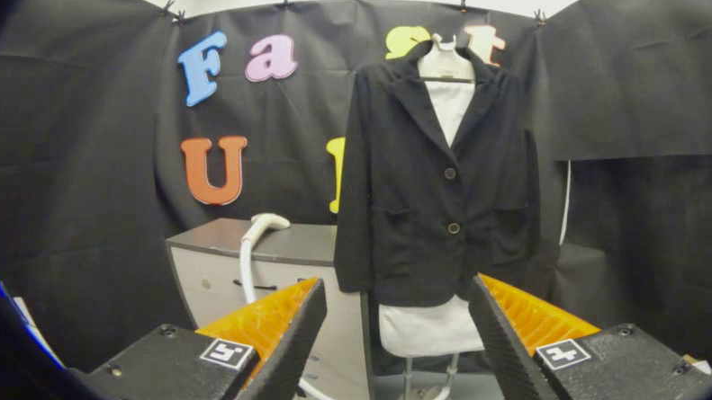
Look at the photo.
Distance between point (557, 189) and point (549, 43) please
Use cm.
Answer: 75.5 centimetres
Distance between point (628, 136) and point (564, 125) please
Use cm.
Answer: 34.3 centimetres
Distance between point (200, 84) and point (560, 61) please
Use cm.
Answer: 155.2 centimetres
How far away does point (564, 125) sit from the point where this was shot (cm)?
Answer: 90.1 centimetres
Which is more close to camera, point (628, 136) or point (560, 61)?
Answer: point (628, 136)
